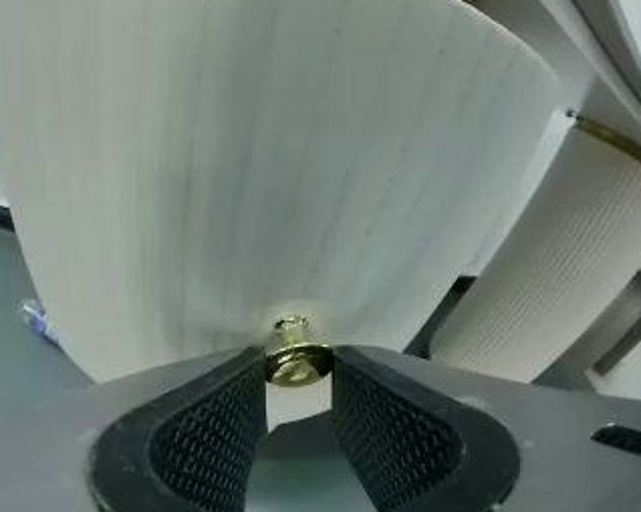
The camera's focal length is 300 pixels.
From this vantage point, how far off is pixel (230, 367) (centimeters)?
=> 9.2 cm.
Could you estimate how far the small brass knob located at (291, 351) is from the camera (centimeters)?
=> 11.0 cm.
What's the distance to pixel (224, 357) from the camera position (centimeters)?
=> 10.0 cm.
Is pixel (45, 341) nearer to the camera than pixel (474, 396), or the other way round?
=> Pixel (474, 396).
checking depth order, pixel (529, 204) or pixel (228, 31) nearer the camera?
=> Pixel (228, 31).
